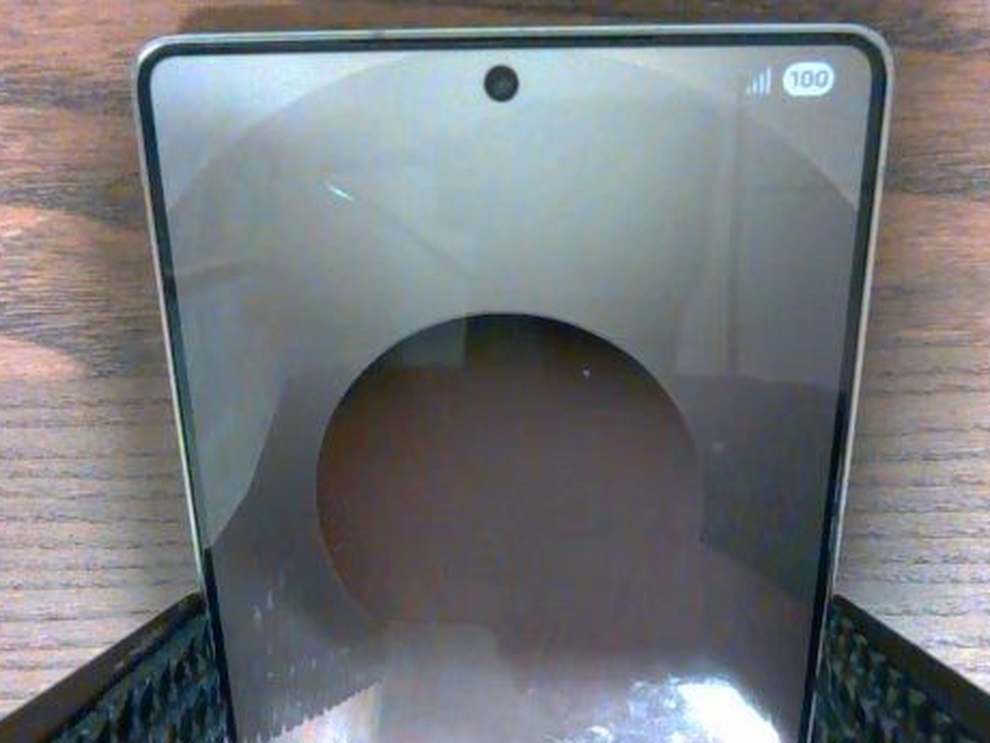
Tell the distance of the fingers tips to the phone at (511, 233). Use cm. Number only.

5.4

